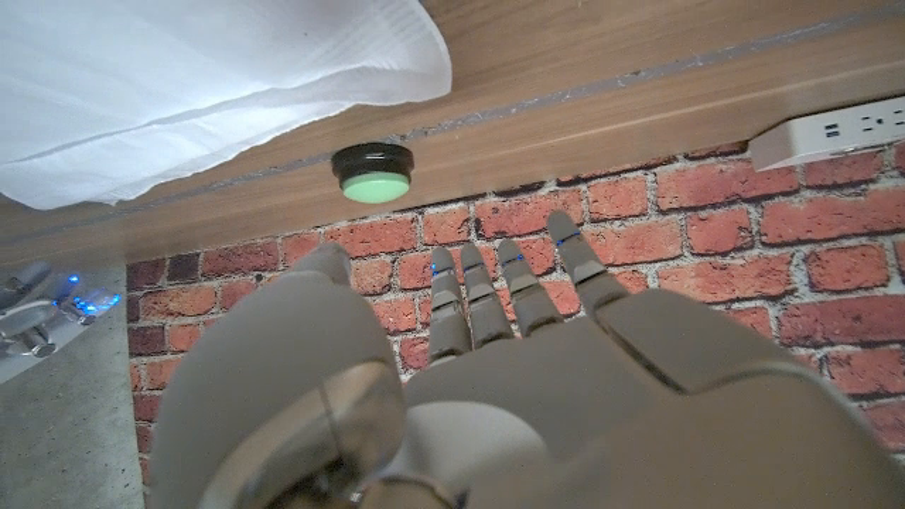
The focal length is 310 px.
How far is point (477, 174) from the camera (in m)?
0.44
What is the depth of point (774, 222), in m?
0.47
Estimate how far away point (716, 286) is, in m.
0.48
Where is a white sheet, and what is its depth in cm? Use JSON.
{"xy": [152, 85], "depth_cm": 18.8}
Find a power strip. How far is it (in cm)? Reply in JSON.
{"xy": [793, 142], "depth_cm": 39.3}
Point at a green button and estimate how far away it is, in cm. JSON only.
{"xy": [378, 185], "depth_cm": 32.2}
